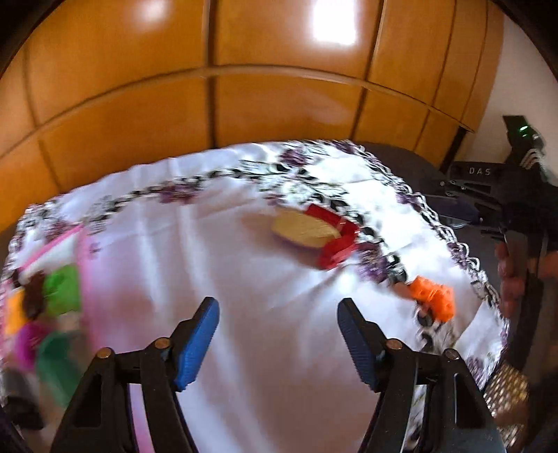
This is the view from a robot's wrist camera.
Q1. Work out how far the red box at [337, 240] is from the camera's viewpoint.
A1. 21.6 centimetres

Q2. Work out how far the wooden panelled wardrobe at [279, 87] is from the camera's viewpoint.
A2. 36.2 centimetres

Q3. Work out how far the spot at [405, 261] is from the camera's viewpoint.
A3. 24.5 centimetres

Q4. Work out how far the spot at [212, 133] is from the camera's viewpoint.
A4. 39.1 centimetres

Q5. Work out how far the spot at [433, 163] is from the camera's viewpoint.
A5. 82.0 centimetres

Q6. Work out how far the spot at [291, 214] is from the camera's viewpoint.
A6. 24.4 centimetres

